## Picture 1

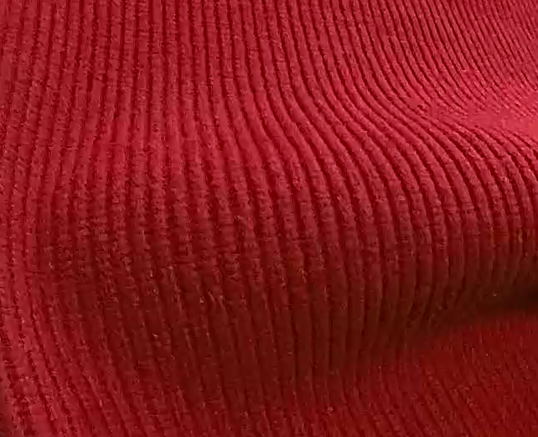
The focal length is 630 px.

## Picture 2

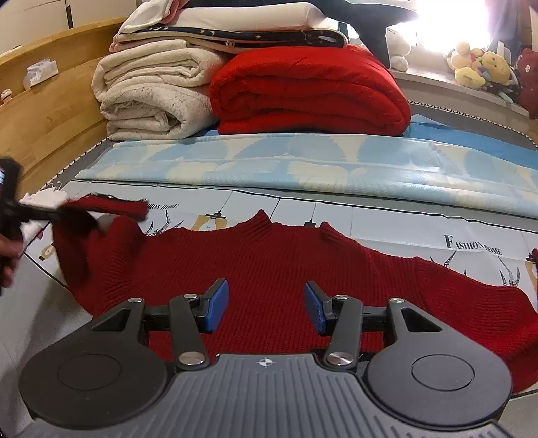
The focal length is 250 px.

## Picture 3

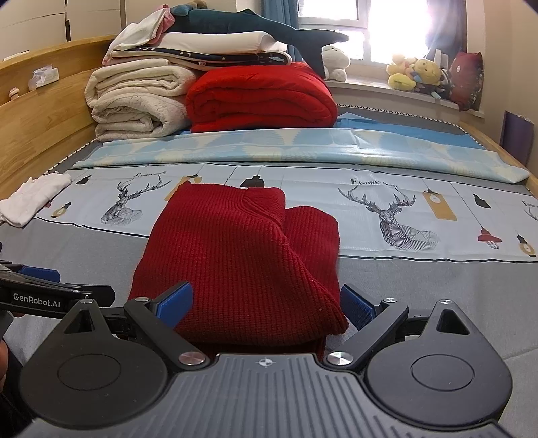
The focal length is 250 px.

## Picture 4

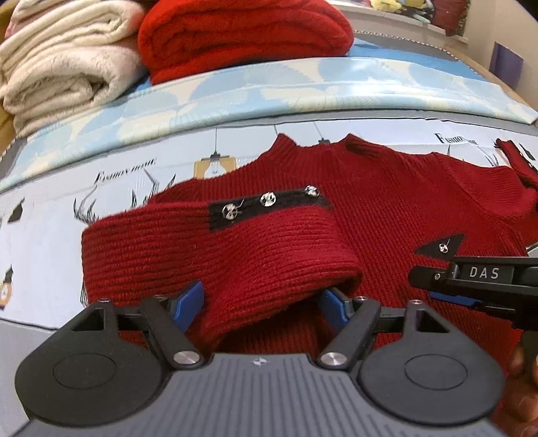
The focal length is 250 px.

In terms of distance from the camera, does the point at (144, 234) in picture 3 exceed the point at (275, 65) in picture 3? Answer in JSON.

{"value": false}

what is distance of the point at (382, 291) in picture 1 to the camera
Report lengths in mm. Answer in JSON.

{"value_mm": 152}

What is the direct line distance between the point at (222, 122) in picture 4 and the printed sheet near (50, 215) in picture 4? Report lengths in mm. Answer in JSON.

{"value_mm": 353}

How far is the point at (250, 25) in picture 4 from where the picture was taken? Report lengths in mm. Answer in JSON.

{"value_mm": 465}

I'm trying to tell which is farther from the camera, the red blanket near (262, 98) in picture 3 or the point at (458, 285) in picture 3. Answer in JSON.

{"value": "red blanket near (262, 98) in picture 3"}

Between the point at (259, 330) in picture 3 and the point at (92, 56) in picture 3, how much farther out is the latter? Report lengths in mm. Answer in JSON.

{"value_mm": 683}

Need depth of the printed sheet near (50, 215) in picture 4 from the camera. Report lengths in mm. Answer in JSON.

{"value_mm": 320}

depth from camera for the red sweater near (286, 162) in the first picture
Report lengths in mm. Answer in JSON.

{"value_mm": 153}

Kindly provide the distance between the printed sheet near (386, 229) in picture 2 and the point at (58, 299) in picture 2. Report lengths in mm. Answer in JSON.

{"value_mm": 593}

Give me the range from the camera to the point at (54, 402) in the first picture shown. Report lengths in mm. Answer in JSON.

{"value_mm": 128}

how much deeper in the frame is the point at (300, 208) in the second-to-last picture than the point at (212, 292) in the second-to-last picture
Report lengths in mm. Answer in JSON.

{"value_mm": 154}

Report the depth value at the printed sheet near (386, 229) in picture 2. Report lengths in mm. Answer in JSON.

{"value_mm": 381}

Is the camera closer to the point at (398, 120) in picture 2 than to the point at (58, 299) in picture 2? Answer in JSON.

{"value": false}

